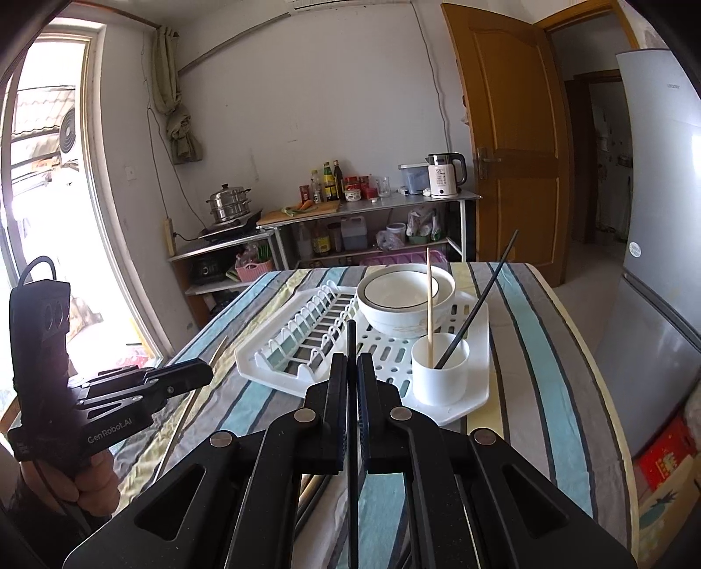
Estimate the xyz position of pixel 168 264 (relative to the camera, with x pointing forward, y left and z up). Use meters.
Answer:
(1.396, 1.114, 0.185)

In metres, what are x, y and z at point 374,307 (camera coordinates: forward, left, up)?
(0.371, -0.036, -0.019)

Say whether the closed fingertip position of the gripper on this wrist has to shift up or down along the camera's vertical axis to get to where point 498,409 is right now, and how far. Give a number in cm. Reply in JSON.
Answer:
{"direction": "down", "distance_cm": 10.3}

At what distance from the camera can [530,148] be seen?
1.160m

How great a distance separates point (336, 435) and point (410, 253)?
1.707m

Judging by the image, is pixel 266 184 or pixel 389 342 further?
pixel 266 184

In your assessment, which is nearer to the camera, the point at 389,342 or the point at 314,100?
the point at 389,342

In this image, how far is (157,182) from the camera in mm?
1250

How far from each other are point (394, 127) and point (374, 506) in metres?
1.827

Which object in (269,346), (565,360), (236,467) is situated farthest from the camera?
(269,346)

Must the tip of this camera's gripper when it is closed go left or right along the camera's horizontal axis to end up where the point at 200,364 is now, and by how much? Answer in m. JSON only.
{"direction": "left", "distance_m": 0.112}

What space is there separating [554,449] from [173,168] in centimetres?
211.2

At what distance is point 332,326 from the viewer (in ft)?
1.526

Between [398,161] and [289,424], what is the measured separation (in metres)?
1.786

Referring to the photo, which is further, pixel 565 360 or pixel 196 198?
pixel 196 198

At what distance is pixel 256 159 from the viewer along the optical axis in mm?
1589

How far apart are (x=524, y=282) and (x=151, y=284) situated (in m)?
1.694

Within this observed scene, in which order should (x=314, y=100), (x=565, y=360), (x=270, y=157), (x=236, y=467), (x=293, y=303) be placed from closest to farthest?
(x=236, y=467) < (x=565, y=360) < (x=293, y=303) < (x=314, y=100) < (x=270, y=157)

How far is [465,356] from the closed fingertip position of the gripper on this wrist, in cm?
19.7

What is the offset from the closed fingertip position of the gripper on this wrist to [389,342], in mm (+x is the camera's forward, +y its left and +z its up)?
(286, -63, -39)

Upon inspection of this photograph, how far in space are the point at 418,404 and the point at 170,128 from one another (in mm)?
2038

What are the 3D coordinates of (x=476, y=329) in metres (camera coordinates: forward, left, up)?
(0.389, -0.201, -0.056)

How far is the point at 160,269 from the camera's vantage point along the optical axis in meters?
1.324

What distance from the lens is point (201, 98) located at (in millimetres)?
1332

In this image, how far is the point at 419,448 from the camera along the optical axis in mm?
62

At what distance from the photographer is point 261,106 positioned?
1412mm

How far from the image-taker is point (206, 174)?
1610 millimetres
